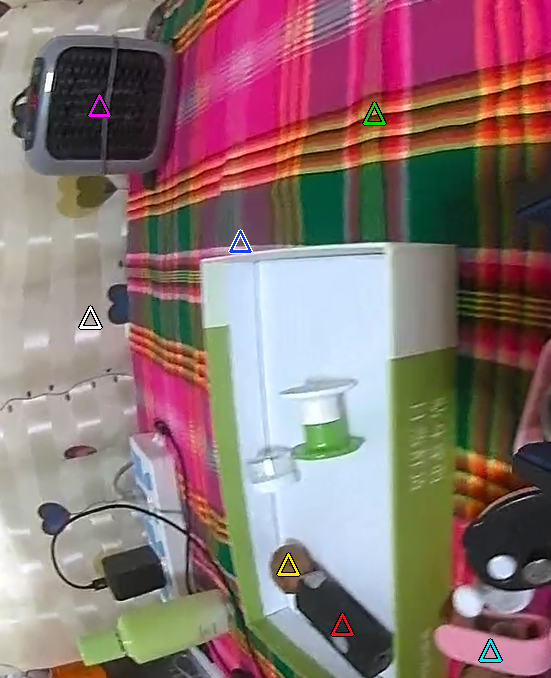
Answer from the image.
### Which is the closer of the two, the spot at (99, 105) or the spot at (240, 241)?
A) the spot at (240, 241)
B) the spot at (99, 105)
A) the spot at (240, 241)

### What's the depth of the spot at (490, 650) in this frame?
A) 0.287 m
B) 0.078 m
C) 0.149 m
C) 0.149 m

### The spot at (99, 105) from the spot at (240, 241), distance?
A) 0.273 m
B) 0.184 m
B) 0.184 m

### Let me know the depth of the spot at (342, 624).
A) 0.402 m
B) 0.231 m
B) 0.231 m

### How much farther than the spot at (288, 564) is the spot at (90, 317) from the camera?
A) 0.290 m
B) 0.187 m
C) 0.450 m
A) 0.290 m

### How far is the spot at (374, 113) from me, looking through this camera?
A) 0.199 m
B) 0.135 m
A) 0.199 m

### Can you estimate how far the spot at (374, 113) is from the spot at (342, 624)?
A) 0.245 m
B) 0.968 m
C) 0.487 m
A) 0.245 m

